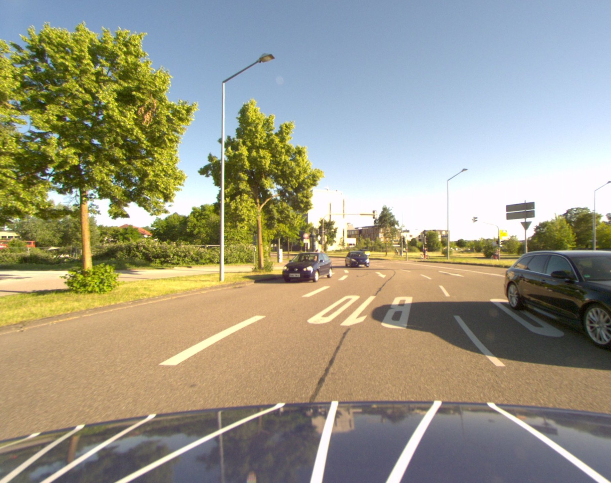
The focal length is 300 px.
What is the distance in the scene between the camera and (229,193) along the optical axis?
17.7 metres

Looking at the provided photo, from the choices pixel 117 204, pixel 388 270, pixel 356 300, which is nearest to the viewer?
pixel 356 300

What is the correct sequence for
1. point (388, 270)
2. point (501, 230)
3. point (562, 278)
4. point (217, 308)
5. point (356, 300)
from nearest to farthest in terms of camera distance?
point (562, 278), point (217, 308), point (356, 300), point (388, 270), point (501, 230)

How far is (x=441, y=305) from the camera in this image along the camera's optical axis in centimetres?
840

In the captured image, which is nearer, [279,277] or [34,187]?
[34,187]

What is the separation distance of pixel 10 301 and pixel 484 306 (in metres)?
14.3

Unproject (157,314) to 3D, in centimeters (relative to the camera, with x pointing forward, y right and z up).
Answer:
(848, -386, -195)

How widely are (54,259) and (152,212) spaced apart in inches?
818

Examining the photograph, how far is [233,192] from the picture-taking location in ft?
58.6

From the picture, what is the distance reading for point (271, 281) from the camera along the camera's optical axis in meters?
16.1

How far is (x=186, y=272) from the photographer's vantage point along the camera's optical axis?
20.5m

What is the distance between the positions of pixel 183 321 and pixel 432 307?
21.2 feet

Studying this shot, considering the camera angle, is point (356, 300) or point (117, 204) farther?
point (117, 204)

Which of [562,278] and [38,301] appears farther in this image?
[38,301]

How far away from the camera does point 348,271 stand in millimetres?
24183

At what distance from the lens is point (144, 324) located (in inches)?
288

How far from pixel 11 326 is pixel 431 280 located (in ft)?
49.4

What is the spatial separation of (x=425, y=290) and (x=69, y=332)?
423 inches

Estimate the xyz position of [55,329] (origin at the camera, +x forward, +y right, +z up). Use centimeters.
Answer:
(727, -543, -194)

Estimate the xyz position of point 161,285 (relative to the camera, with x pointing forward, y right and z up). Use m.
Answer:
(13.91, -6.13, -1.95)

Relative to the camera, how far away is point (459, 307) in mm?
8073

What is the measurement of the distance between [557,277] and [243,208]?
13.7 metres

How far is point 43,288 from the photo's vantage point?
13.0 meters
